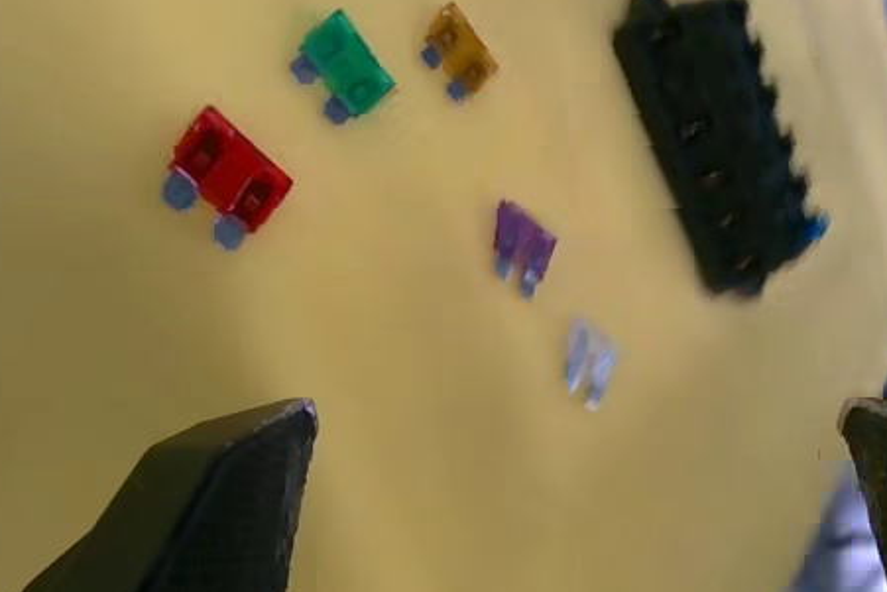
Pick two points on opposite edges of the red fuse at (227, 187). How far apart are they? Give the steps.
Physical span: about 1.9 cm
Edge pixels: (177, 143), (264, 220)
Apparent span = sqrt((264 - 177)^2 + (220 - 143)^2) = 116 px
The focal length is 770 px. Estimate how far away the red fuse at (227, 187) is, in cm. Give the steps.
Depth = focal length * physical span / apparent span = 770 * 1.9 / 116 = 12.6 cm
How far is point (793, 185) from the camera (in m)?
0.267
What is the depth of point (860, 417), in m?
0.100
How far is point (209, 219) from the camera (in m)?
0.132
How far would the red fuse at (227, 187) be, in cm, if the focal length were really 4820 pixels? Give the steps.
Depth = focal length * physical span / apparent span = 4820 * 1.9 / 116 = 78.9 cm
